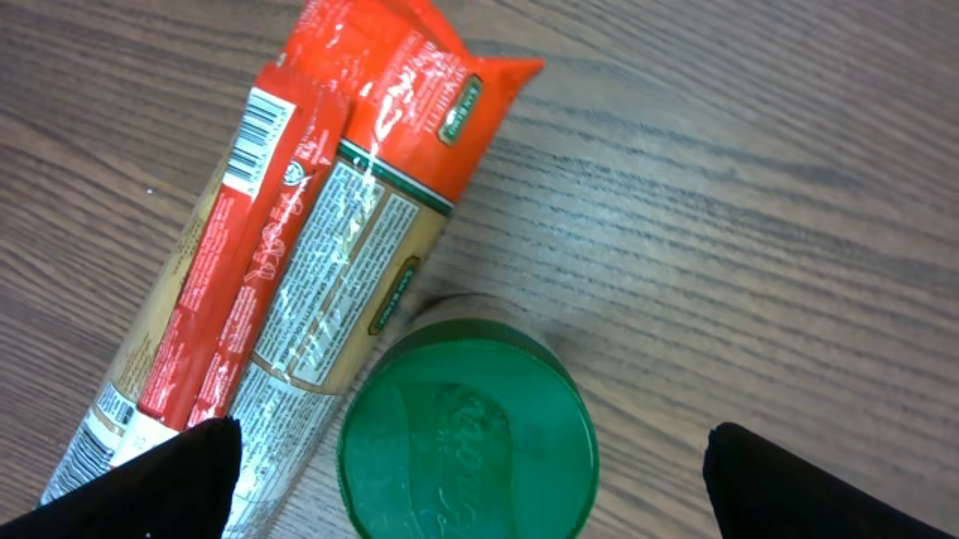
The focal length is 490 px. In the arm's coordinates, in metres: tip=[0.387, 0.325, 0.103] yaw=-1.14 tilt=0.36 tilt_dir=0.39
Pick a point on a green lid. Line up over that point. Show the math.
Green lid: at (471, 457)
Spot straight below the gripper: (473, 409)
Gap right in the picture: about -0.001 m
Gap up in the picture: about -0.013 m
Picture right, in the arm's axes = (cos(yaw), sin(yaw)) = (cos(-1.14), sin(-1.14)) = (0.418, -0.909)
Picture up, in the arm's axes = (-sin(yaw), cos(yaw)) = (0.909, 0.418)
Move = gap right * picture right + gap up * picture up = -0.001 * (0.418, -0.909) + (-0.013) * (0.909, 0.418) = (-0.012, -0.005) m
New position = tip + move = (0.387, 0.325) + (-0.012, -0.005) = (0.375, 0.320) m
Distance to move = sqrt((-0.012)^2 + (-0.005)^2) = 0.013 m
Already lined up (within 0.02 m)? 0.013 < 0.02, so yes
